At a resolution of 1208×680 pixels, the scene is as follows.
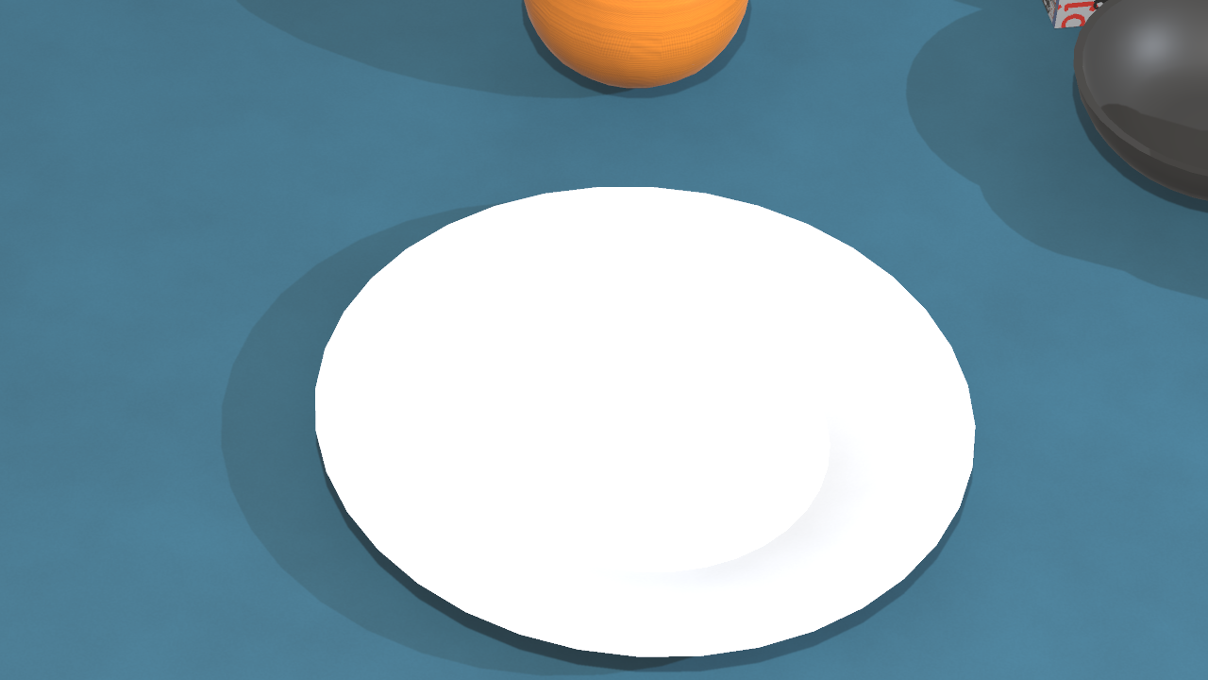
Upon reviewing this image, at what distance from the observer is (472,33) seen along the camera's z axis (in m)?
1.312

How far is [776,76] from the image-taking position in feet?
4.279

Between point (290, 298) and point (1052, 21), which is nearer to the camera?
point (290, 298)

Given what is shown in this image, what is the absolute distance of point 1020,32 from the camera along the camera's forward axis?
1.327 metres

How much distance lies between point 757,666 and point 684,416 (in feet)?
0.320

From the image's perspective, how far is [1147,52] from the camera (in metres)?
1.304

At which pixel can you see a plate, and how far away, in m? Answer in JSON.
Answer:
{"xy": [645, 421], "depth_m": 1.178}

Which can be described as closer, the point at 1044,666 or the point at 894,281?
the point at 1044,666

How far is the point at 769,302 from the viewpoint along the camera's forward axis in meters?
1.212

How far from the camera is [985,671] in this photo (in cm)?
111.9

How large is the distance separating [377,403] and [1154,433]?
0.238 meters

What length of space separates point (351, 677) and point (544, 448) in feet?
0.343

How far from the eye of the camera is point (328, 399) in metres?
1.162

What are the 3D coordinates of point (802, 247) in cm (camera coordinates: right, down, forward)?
(6.2, -2.9, 122.3)

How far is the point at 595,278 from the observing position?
1217 mm

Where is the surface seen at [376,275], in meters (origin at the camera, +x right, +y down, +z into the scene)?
(-0.070, -0.020, 1.202)

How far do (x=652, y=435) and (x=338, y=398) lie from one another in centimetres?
9.5

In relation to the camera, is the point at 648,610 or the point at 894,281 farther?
the point at 894,281
